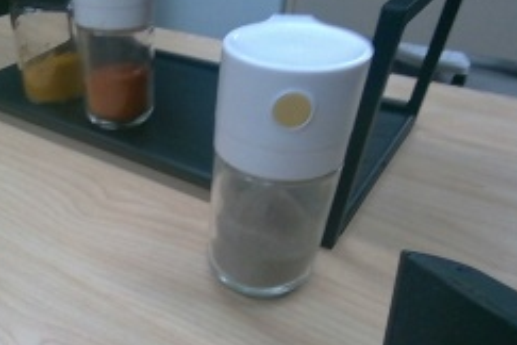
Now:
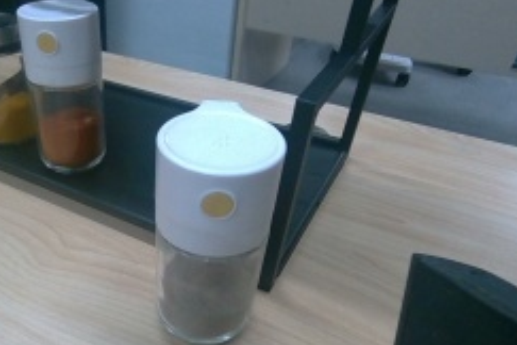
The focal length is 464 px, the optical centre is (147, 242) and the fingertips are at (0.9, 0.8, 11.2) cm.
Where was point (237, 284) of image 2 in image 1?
[303, 220]
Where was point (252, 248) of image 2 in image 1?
[326, 172]
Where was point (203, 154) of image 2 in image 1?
[278, 53]
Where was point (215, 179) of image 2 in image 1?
[292, 77]
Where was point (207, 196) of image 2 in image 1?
[281, 99]
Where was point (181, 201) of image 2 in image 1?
[249, 109]
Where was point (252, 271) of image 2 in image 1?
[320, 211]
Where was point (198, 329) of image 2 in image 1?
[255, 275]
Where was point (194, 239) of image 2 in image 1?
[261, 158]
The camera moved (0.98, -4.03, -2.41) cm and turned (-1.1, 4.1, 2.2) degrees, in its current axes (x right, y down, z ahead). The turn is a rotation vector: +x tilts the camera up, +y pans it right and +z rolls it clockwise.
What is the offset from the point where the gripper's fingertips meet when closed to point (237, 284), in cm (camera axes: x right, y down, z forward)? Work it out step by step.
Same point in image 1: (303, 220)
Lens distortion: small
Corrected for the turn = (303, 220) rotated by (1.1, -4.1, -2.2) degrees = (266, 206)
Disparity in y = 206 - 284 = -78 px
Pixels from centre = 206 - 242 = -36 px
Depth = (focal length × move down - pixels from centre × move ahead) / disparity = (464 × (-4.03) - (-36) × (-2.41)) / (-78) = (-1869.92 - 86.76) / (-78) = -1956.68 / (-78) = 25.1 cm
Right of the camera = (x - centre x) × depth / focal length = (237 - 147) × 25.1 / 464 = 4.9 cm
Down from the camera = (y - centre y) × depth / focal length = (284 - 242) × 25.1 / 464 = 2.3 cm
From the fingertips = (right, down, depth) - fingertips = (4.9, 2.3, 25.1) - (0.9, 0.8, 11.2) = (4.0, 1.5, 13.9) cm
Is that point where the fingertips would close? no
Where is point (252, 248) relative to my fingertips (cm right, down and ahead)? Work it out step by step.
Same point in image 1: (326, 172)
Lens distortion: small
Corrected for the turn = (326, 172) rotated by (1.1, -4.1, -2.2) degrees = (286, 159)
Disparity in y = 159 - 248 = -89 px
Pixels from centre = 159 - 242 = -83 px
Depth = (focal length × move down - pixels from centre × move ahead) / disparity = (464 × (-4.03) - (-83) × (-2.41)) / (-89) = (-1869.92 - 200.03) / (-89) = -2069.95 / (-89) = 23.3 cm
Right of the camera = (x - centre x) × depth / focal length = (252 - 147) × 23.3 / 464 = 5.3 cm
Down from the camera = (y - centre y) × depth / focal length = (248 - 242) × 23.3 / 464 = 0.3 cm
From the fingertips = (right, down, depth) - fingertips = (5.3, 0.3, 23.3) - (0.9, 0.8, 11.2) = (4.4, -0.5, 12.1) cm
Is that point where the fingertips would close? no
